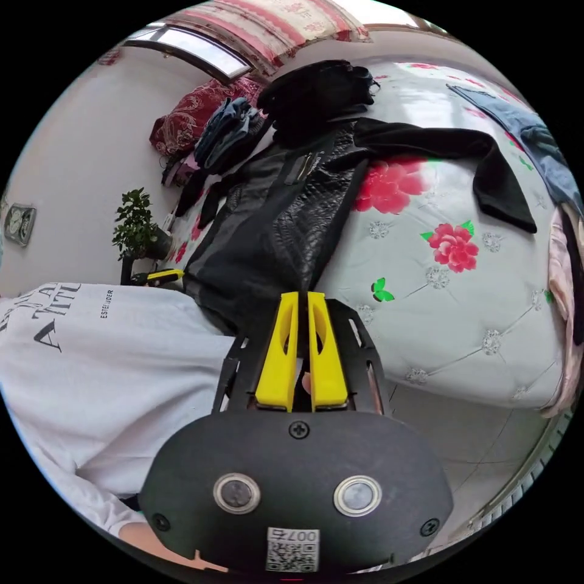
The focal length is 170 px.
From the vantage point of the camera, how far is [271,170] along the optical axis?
526mm

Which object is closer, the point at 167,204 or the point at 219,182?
the point at 219,182

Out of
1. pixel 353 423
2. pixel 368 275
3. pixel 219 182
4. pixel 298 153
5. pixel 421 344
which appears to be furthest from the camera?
pixel 219 182

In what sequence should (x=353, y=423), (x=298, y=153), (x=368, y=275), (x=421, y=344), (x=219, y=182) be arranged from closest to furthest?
(x=353, y=423)
(x=421, y=344)
(x=368, y=275)
(x=298, y=153)
(x=219, y=182)

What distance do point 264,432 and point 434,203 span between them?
0.41 metres

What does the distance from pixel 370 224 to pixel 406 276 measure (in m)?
0.13

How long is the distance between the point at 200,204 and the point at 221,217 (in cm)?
59.1

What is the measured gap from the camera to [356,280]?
0.30 meters

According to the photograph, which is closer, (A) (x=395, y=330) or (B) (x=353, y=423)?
(B) (x=353, y=423)

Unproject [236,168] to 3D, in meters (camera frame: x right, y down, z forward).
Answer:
(-0.332, -0.743, 0.790)

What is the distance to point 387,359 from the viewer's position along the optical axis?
0.25 meters

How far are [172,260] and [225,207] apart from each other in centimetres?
70.7

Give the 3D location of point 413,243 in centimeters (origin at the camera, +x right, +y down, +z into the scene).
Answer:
(21.7, -9.7, 25.2)

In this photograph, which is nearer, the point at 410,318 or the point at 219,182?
the point at 410,318

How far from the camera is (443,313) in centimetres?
20.2

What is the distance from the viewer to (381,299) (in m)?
0.27

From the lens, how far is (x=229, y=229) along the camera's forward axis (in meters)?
0.54

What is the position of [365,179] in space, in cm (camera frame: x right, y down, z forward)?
(17.4, -28.3, 32.9)

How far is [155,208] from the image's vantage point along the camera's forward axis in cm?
121.0

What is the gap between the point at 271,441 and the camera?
1.63 inches

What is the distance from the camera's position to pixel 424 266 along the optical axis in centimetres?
23.5

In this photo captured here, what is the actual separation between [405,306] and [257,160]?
2.496ft
